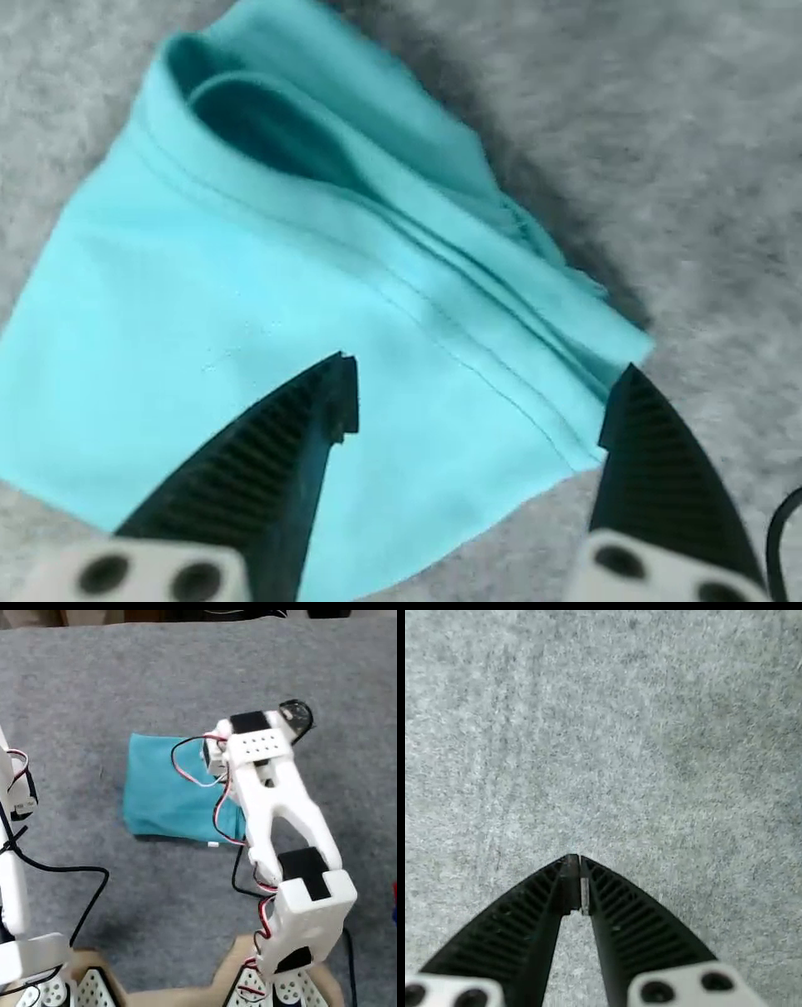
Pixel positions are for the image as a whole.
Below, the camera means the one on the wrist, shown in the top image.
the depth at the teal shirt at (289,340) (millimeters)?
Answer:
175 mm
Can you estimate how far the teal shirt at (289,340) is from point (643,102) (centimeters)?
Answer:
11.6 cm
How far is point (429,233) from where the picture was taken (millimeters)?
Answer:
150 mm
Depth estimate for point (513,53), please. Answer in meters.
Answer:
0.137 m
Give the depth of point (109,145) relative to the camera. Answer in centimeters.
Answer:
16.5 cm
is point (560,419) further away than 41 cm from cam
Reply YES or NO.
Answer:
NO
